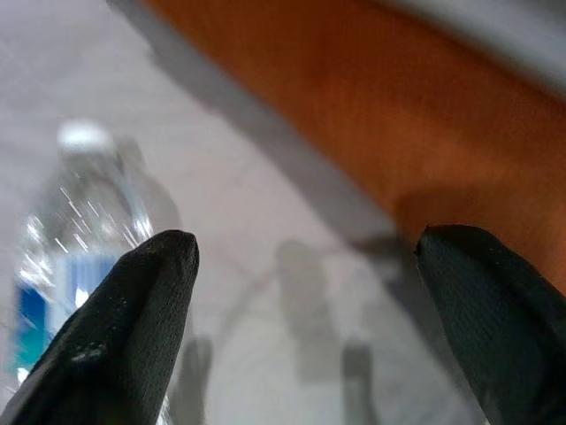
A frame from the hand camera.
From the camera, how far is the spot at pixel column 60, row 202, in centimeters?

Its depth is about 17.0 cm.

If you measured straight from the spot at pixel column 78, row 219 to the spot at pixel column 223, row 328 with a ruler, what would you get, in centimeters?

I'd say 8.5 cm.

I need to know which of the spot at pixel column 49, row 315 and the spot at pixel column 223, row 328 is farther from the camera.

the spot at pixel column 223, row 328

camera to the spot at pixel column 150, row 69 distance pls
(Unit: centimeters)

It's 23.4 cm away.

What's the distance between the spot at pixel column 12, row 357 and the spot at pixel column 60, row 202, in centimeters?

That's roughly 7.3 cm.

camera to the spot at pixel column 78, row 219 distance pls
(Unit: centimeters)

It's about 16.5 cm away.

